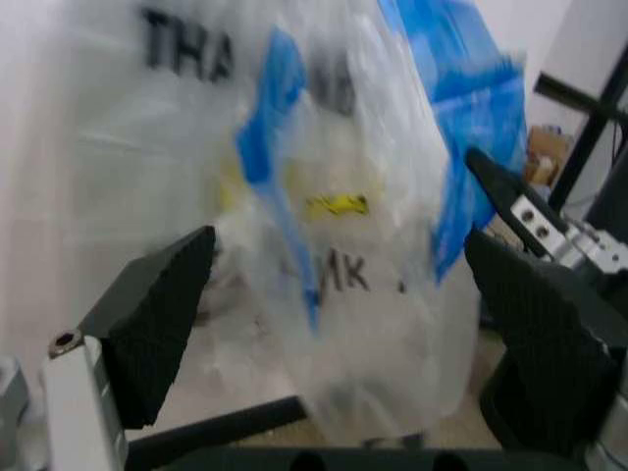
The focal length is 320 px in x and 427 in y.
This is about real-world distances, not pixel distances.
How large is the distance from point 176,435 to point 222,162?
0.34 m

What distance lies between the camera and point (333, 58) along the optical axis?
31.4cm

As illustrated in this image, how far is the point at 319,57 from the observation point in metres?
0.30

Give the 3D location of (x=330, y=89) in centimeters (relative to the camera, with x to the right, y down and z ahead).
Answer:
(1.9, -11.3, 32.4)

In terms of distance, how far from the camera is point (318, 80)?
314mm

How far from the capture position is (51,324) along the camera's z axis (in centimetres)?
25.6

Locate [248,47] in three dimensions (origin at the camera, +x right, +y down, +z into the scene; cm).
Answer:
(-5.3, -12.1, 27.0)

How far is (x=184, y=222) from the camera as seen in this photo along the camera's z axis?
288mm

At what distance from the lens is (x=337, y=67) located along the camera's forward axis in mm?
319

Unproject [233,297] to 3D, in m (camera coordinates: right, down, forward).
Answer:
(-0.089, 0.051, 0.360)

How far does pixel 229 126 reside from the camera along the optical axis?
28.2 cm

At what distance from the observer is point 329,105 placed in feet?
1.08

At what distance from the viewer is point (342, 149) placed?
0.35 meters

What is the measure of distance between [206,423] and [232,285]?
9.21 inches
